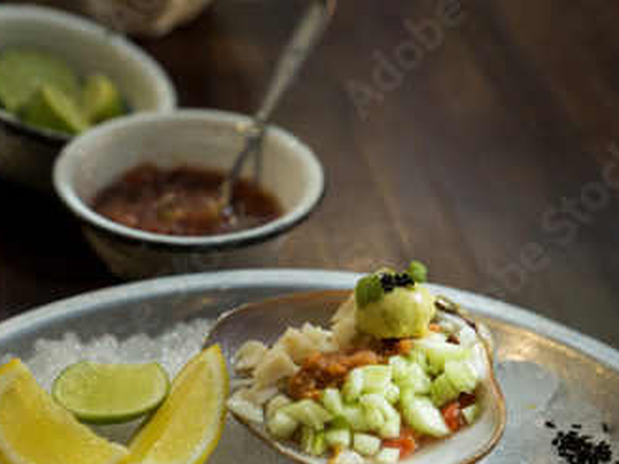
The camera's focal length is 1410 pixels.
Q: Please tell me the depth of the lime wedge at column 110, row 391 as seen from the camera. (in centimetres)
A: approximately 61 cm
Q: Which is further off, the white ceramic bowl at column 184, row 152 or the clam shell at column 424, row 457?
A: the white ceramic bowl
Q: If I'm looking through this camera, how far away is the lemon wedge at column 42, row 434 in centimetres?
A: approximately 59 cm
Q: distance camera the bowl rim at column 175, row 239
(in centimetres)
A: approximately 70 cm
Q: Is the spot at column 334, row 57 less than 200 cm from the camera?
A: yes
